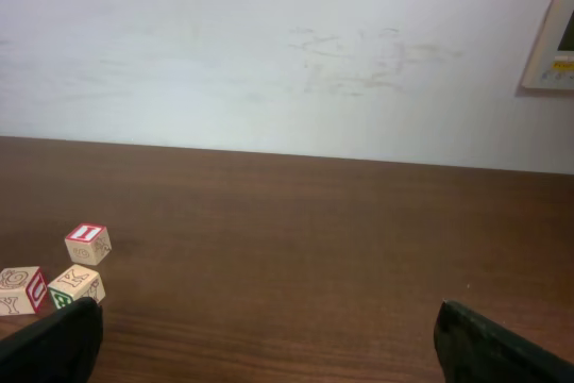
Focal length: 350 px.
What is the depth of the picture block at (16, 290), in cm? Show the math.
Actual size ~ 3.9 cm
Endpoints: (15, 268), (18, 314)
Apparent size = sqrt((18 - 15)**2 + (314 - 268)**2) = 46 px
Distance from the camera = focal length * actual size / apparent size = 350 * 3.9 / 46 = 29.7 cm
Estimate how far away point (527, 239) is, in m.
0.418
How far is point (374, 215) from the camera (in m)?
0.456
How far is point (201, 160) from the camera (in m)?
0.596
